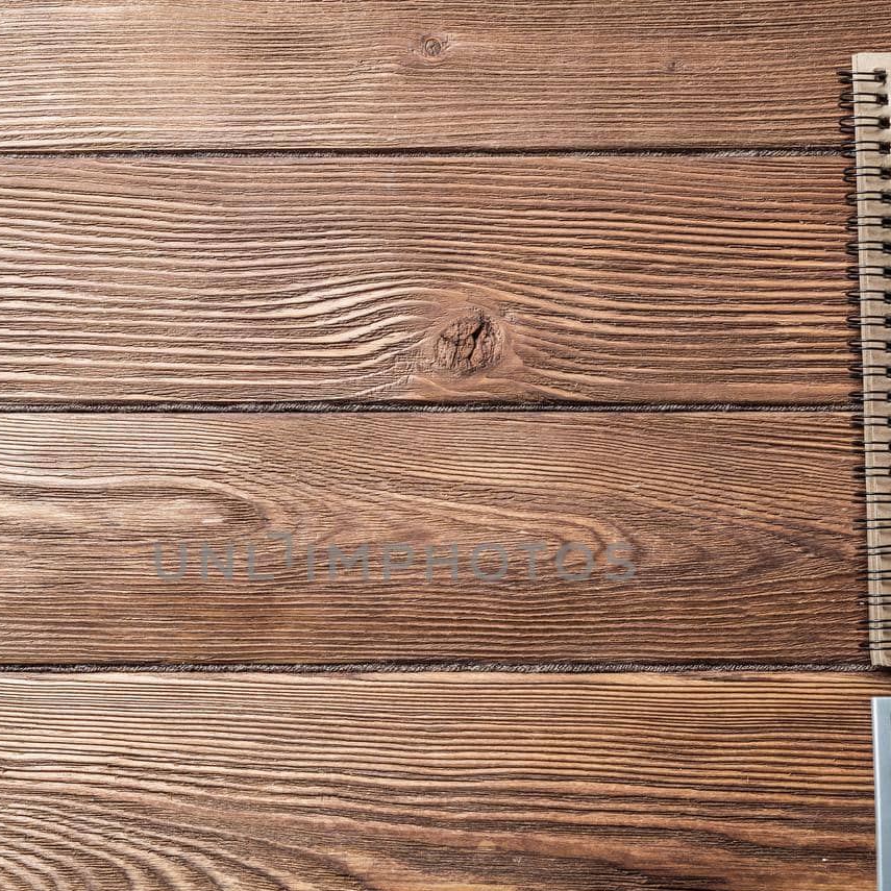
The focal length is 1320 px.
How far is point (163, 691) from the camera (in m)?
0.454
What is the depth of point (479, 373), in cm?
45.8
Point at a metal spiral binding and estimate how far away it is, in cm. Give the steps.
Pixel: (876, 350)
Edge pixels: (862, 70), (887, 650)
Apparent span = √((887 − 862)² + (650 − 70)²) = 581 px
Actual span ≈ 19.9 cm
Depth = focal length × actual span ÷ apparent span = 1320 × 19.9 ÷ 581 = 45.2 cm
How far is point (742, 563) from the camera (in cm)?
45.3
